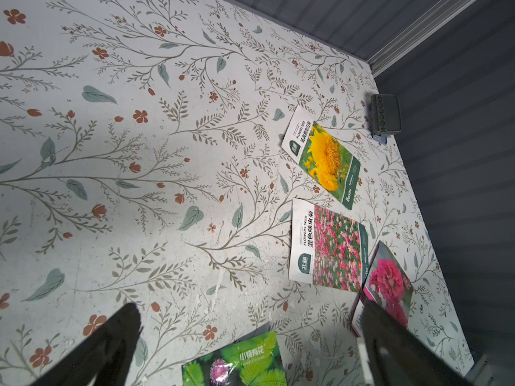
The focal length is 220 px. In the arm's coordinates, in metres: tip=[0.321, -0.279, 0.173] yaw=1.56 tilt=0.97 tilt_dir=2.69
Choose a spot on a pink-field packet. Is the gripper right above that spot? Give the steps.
Pink-field packet: pixel (328, 247)
Going straight down, the gripper lands at: (164, 295)
Error right in the image ~ 0.239 m
Error up in the image ~ 0.056 m
Image right, in the arm's axes = (cos(yaw), sin(yaw)) = (cos(1.56), sin(1.56)) = (0.011, 1.000)
Image up, in the arm's axes = (-sin(yaw), cos(yaw)) = (-1.000, 0.011)
Move = error right * image right + error up * image up = 0.239 * (0.011, 1.000) + 0.056 * (-1.000, 0.011) = (-0.053, 0.240) m
Goal = tip + move = (0.321, -0.279) + (-0.053, 0.240) = (0.268, -0.039) m
Length of the move = sqrt((-0.053)**2 + 0.240**2) = 0.246 m
Lined up (within 0.02 m)? 0.246 >= 0.02, so no
